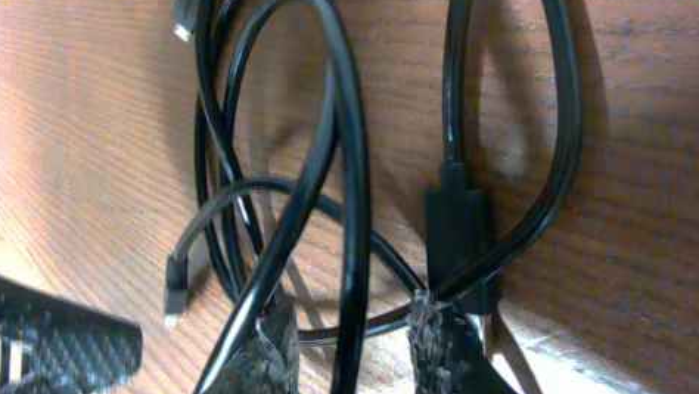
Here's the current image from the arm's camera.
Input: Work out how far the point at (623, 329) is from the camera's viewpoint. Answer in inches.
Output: 3.6 inches or so.
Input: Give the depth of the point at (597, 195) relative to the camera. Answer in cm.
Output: Estimated at 9.2 centimetres.
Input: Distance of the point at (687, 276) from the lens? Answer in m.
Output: The depth is 0.084 metres.
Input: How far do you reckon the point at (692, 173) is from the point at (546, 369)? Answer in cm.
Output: 4.8 centimetres or so.
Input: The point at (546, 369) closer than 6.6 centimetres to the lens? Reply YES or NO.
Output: NO.
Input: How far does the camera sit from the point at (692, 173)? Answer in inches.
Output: It's 3.2 inches away.
